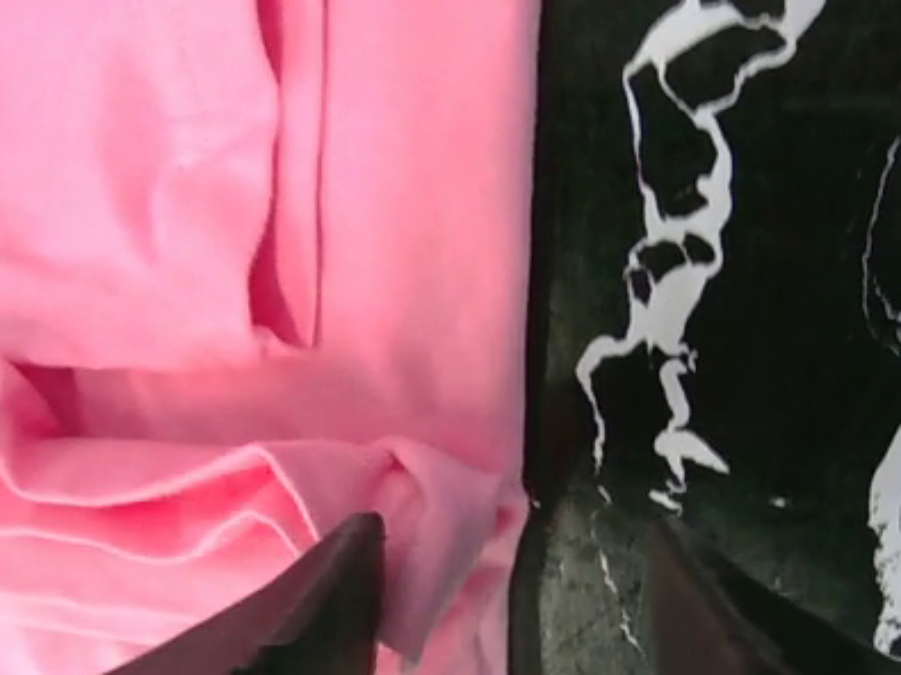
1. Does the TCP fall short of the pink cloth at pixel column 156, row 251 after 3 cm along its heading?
yes
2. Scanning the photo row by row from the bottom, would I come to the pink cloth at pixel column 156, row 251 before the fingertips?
No.
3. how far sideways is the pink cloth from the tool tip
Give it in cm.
For the fingers to line up with the pink cloth, the hand should shift 6.9 cm left.
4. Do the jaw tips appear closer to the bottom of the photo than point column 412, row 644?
No.
